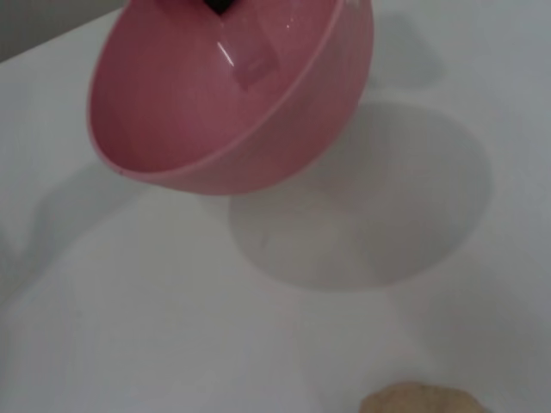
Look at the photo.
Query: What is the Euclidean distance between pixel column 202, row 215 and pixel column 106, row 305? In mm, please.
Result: Between pixel column 202, row 215 and pixel column 106, row 305, the distance is 74 mm.
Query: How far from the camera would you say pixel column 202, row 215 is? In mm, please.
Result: The distance from the camera to pixel column 202, row 215 is 313 mm.
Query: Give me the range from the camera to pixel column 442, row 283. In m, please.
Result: The camera sees pixel column 442, row 283 at a depth of 0.248 m.
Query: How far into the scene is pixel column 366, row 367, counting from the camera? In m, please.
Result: Along the camera's viewing axis, pixel column 366, row 367 is 0.230 m out.
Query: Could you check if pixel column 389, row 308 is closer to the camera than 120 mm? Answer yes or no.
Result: no
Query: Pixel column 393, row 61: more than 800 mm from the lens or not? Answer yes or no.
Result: no
